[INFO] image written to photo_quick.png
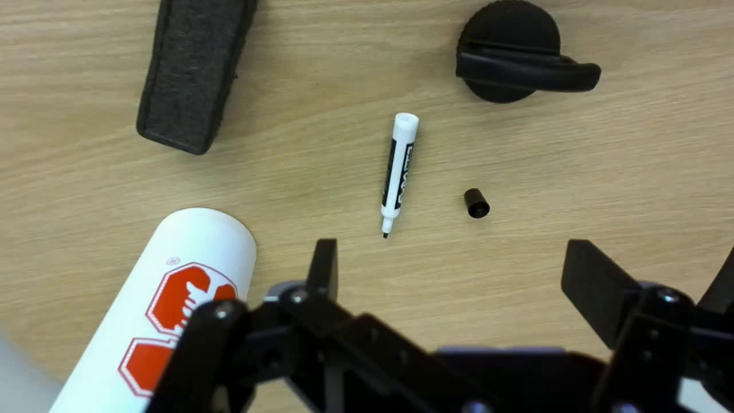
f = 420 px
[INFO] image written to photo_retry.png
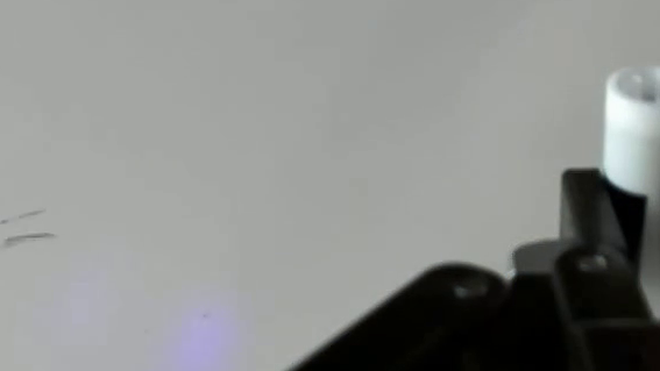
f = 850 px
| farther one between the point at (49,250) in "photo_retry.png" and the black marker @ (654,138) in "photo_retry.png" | The point at (49,250) in "photo_retry.png" |
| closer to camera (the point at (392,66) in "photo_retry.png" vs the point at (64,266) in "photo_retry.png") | The point at (64,266) in "photo_retry.png" |
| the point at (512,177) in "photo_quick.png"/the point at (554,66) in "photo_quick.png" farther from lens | The point at (512,177) in "photo_quick.png" |
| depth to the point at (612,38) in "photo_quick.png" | 12.1 in |
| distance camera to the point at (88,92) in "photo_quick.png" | 12.1 in |
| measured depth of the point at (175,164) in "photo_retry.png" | 13.4 in |
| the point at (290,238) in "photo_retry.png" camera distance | 12.7 in |
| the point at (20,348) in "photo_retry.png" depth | 11.9 in |
